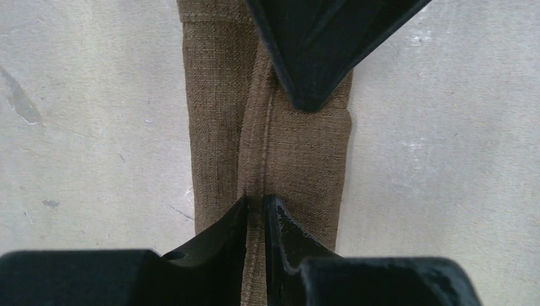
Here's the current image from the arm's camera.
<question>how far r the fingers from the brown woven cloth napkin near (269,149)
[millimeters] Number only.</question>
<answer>31</answer>
